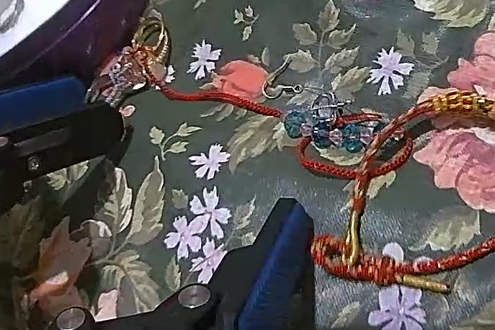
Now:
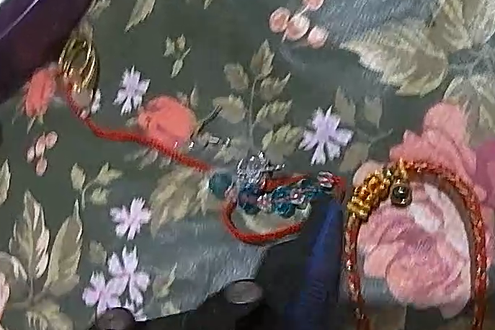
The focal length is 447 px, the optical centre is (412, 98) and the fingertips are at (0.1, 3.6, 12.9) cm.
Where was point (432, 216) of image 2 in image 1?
[490, 131]
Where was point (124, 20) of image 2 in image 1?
[192, 1]
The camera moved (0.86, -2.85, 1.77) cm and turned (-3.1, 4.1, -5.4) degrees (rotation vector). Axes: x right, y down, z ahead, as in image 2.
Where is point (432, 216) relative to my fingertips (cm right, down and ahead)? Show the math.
Match in image 1: (490, 131)
Lens distortion: small
Corrected for the turn = (490, 131) rotated by (3.1, -4.1, 5.4) degrees = (455, 112)
Disparity in y = 112 - 216 = -104 px
Pixels from centre = 112 - 98 = 14 px
Depth = (focal length × move down - pixels from centre × move ahead) / disparity = (447 × (-2.85) - 14 × 1.77) / (-104) = (-1273.95 - 24.78) / (-104) = -1298.73 / (-104) = 12.5 cm
Right of the camera = (x - centre x) × depth / focal length = (432 - 412) × 12.5 / 447 = 0.6 cm
Down from the camera = (y - centre y) × depth / focal length = (216 - 98) × 12.5 / 447 = 3.3 cm
From the fingertips = (right, down, depth) - fingertips = (0.6, 3.3, 12.5) - (0.1, 3.6, 12.9) = (0.5, -0.3, -0.4) cm
Is that point where the fingertips would close? yes
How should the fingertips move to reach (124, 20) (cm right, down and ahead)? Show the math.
Match in image 1: (192, 1)
Lens distortion: large, but it mostly cancels out here
Corrected for the turn = (192, 1) rotated by (3.1, -4.1, 5.4) degrees = (159, -52)
Disparity in y = -52 - 20 = -72 px
Pixels from centre = -52 - 98 = -150 px
Depth = (focal length × move down - pixels from centre × move ahead) / disparity = (447 × (-2.85) - (-150) × 1.77) / (-72) = (-1273.95 - (-265.5)) / (-72) = -1008.45 / (-72) = 14.0 cm
Right of the camera ≈ -10.8 cm
Down from the camera ≈ -2.9 cm
From the fingertips = (right, down, depth) - fingertips = (-10.8, -2.9, 14.0) - (0.1, 3.6, 12.9) = (-10.9, -6.5, 1.1) cm
Is that point where the fingertips would close? no
